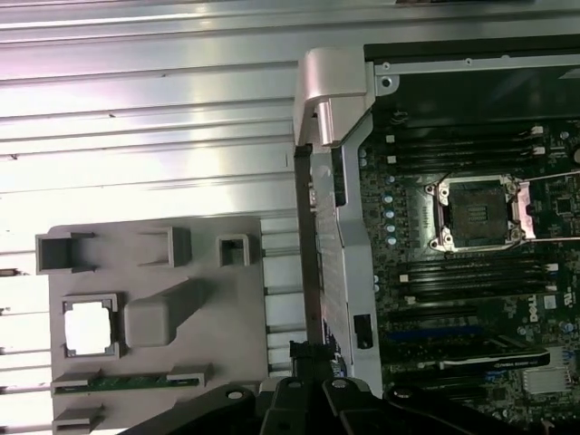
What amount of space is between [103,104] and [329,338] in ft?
1.096

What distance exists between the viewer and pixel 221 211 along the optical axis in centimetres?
37.3

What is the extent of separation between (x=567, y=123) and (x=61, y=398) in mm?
587

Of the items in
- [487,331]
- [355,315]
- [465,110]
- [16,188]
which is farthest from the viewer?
[16,188]

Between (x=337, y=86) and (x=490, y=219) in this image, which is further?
(x=490, y=219)

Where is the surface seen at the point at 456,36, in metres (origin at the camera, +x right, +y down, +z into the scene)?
(0.180, -0.201, 0.384)

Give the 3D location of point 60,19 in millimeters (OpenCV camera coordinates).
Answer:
(-244, -215, 377)

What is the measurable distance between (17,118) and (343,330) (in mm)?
394

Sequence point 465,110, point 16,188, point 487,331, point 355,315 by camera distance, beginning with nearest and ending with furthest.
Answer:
point 355,315, point 465,110, point 487,331, point 16,188

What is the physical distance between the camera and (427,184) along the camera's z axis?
359mm

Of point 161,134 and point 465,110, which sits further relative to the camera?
point 161,134

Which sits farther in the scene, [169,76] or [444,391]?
[169,76]

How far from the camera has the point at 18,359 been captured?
1.193 ft

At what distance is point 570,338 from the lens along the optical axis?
359mm

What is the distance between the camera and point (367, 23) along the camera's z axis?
383 millimetres

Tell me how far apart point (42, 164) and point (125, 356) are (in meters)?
0.217

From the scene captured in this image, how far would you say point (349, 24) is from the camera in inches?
15.06

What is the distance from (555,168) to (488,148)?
0.074m

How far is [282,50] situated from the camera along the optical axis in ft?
1.247

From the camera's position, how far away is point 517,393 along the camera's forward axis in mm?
355

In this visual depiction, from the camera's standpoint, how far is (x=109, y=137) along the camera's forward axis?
37.4cm

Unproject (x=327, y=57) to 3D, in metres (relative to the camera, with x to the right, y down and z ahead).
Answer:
(0.022, -0.097, 0.210)

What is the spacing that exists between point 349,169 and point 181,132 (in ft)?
0.730
